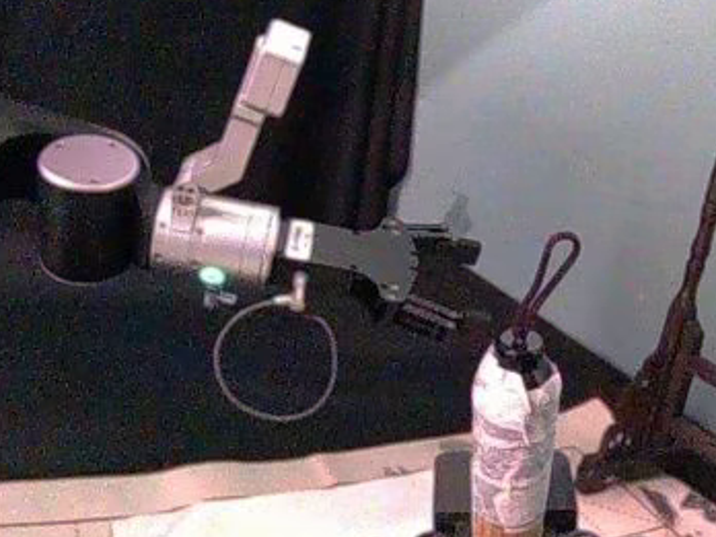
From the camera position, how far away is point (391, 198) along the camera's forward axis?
1187 mm

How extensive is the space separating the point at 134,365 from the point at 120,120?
0.454 m

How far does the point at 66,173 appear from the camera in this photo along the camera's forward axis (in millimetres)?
511

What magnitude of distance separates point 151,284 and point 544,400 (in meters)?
0.752

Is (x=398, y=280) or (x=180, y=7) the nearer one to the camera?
(x=398, y=280)

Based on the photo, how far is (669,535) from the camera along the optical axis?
20.18 inches

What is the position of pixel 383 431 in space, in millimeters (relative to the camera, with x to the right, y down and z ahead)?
(21, 120, 611)

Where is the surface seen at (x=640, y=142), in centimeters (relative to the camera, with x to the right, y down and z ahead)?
(26.7, -11.8, 73.3)

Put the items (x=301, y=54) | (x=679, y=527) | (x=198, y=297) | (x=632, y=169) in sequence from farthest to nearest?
1. (x=198, y=297)
2. (x=632, y=169)
3. (x=679, y=527)
4. (x=301, y=54)

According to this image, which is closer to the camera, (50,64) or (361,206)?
(50,64)

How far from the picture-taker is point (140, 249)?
21.10 inches

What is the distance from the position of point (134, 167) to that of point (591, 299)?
47.5 centimetres

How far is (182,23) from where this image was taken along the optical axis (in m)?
1.019

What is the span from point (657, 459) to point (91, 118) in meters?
0.756

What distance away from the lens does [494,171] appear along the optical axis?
95.8 centimetres

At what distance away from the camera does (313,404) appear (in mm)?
637

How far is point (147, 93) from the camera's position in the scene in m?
1.027

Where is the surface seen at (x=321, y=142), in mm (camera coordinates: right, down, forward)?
(-49, -179, 1159)

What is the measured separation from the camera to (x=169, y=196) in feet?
1.733

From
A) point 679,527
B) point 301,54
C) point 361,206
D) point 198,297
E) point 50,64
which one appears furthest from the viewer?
point 361,206

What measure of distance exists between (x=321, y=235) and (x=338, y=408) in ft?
0.494

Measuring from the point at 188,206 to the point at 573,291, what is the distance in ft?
1.488

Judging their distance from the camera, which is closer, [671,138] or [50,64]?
[671,138]
